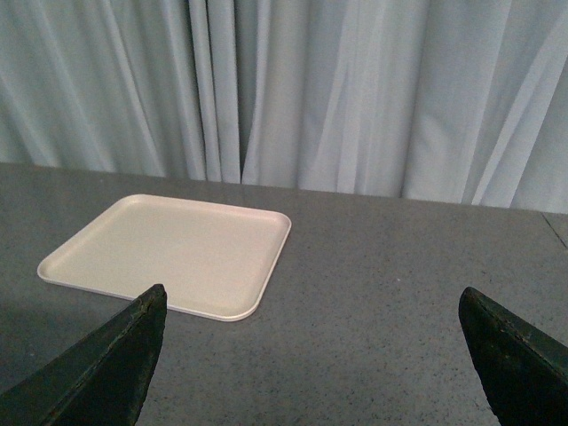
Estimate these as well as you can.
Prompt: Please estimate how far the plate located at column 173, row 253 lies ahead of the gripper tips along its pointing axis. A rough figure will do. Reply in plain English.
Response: To be level with the plate located at column 173, row 253, the gripper must still advance 34 centimeters.

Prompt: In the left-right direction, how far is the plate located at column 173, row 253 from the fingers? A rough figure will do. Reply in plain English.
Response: To line the gripper up with the plate located at column 173, row 253, it needs to move 17 centimeters left.

